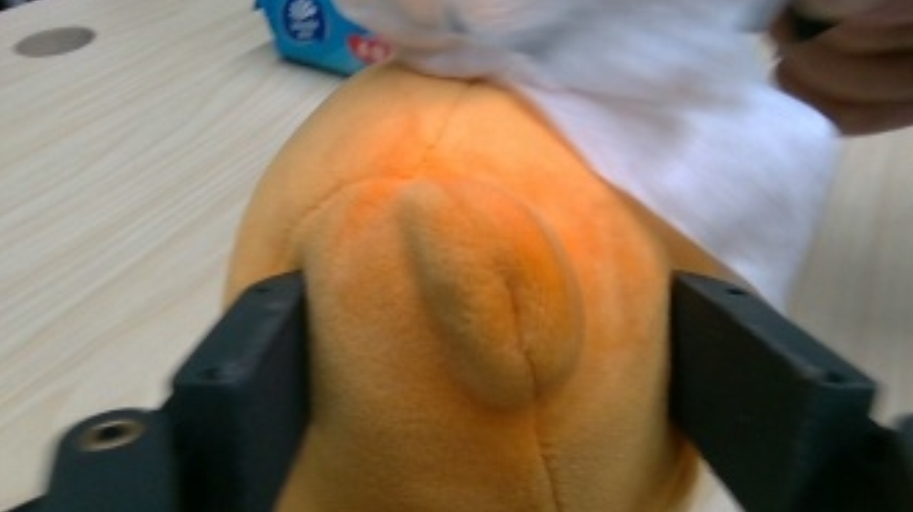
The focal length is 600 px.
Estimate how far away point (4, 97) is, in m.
0.343
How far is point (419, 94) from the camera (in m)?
0.098
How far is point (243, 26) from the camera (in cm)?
41.3
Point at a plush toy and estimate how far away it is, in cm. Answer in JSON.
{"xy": [573, 155], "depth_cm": 10.7}
